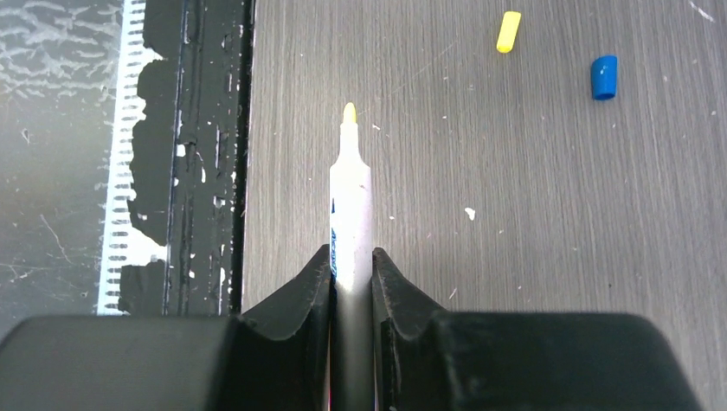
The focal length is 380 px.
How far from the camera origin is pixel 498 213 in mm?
298

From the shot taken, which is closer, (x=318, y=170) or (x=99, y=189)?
(x=318, y=170)

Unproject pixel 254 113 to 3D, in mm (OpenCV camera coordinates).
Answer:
(-99, -83, 338)

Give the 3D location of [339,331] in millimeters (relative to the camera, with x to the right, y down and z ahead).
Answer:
(-7, 35, 103)

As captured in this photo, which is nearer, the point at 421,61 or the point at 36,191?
the point at 421,61

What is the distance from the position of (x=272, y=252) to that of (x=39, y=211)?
23.7cm

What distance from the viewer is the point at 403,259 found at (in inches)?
11.95

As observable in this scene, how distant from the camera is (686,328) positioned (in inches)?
10.62

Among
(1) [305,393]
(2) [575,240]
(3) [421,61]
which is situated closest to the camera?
(1) [305,393]

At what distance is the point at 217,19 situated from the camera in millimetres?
355

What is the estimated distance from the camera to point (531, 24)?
315 millimetres

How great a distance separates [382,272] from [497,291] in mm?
209

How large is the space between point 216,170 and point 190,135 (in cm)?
4.4

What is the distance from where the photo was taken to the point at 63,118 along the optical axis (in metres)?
0.36

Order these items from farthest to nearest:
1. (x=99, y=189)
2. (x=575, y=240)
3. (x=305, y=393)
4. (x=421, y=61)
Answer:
1. (x=99, y=189)
2. (x=421, y=61)
3. (x=575, y=240)
4. (x=305, y=393)

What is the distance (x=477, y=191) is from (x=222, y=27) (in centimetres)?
28.0

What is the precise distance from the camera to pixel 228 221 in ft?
1.07

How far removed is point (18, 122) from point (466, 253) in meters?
0.45

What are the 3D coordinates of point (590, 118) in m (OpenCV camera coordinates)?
(0.181, -0.069, 0.299)

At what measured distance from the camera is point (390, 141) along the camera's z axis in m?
0.32

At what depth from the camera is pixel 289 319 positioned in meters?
0.08

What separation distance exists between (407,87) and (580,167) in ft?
0.50

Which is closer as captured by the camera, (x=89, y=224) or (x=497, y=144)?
(x=497, y=144)
